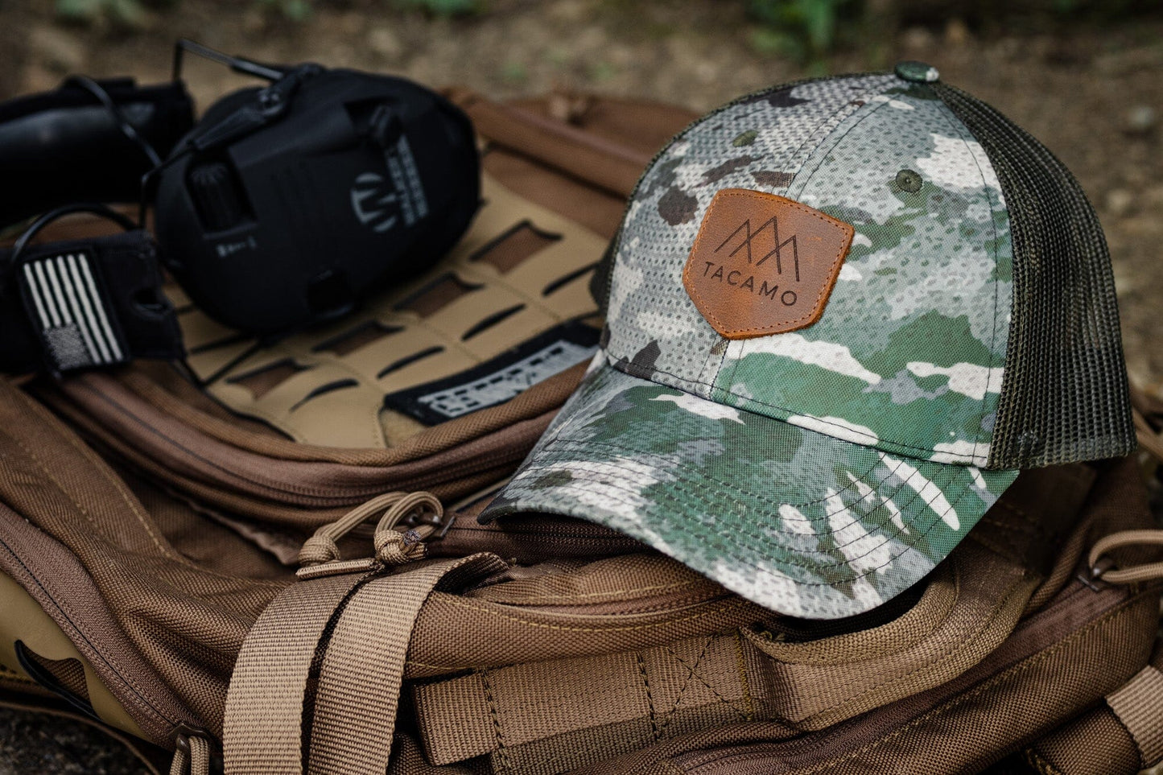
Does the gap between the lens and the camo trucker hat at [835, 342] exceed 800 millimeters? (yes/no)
No.

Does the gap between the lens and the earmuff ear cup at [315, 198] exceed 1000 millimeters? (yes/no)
No.

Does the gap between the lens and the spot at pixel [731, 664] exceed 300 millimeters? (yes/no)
Yes.

